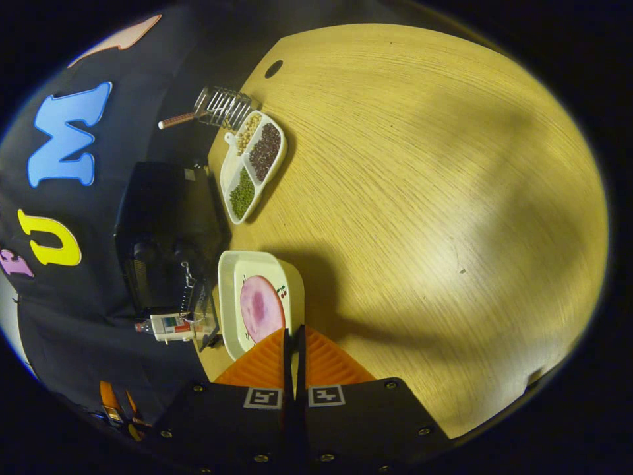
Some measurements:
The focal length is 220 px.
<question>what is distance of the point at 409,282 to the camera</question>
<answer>Approximately 12.6 centimetres.</answer>
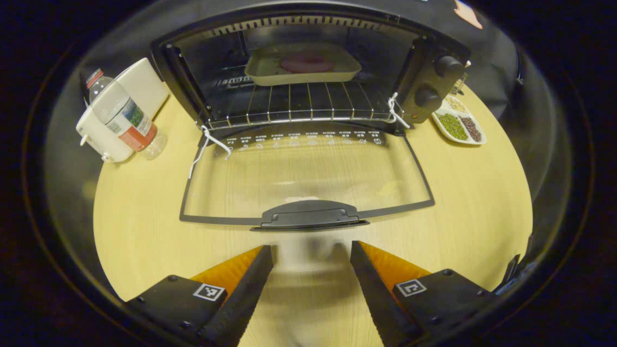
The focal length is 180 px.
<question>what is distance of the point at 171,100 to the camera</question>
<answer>Approximately 28.6 centimetres.</answer>
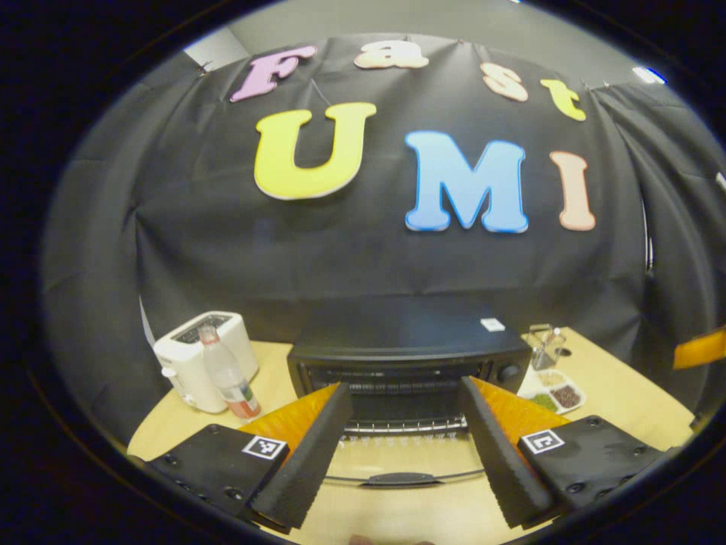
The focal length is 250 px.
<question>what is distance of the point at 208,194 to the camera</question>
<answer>Approximately 57.4 centimetres.</answer>
